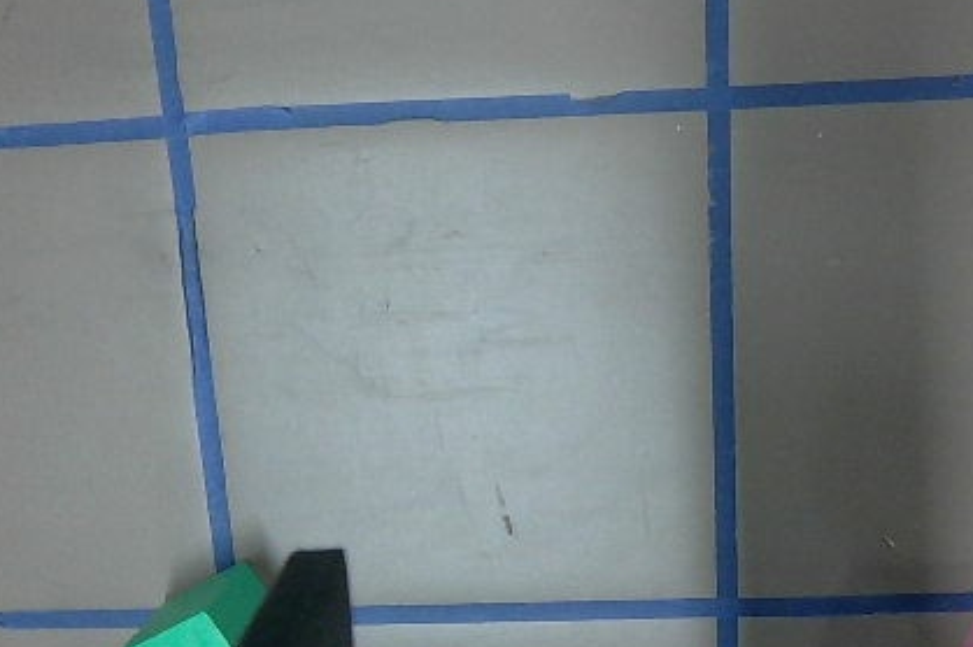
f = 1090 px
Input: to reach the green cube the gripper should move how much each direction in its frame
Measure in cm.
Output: left by 20.3; down by 18.0; forward by 29.6
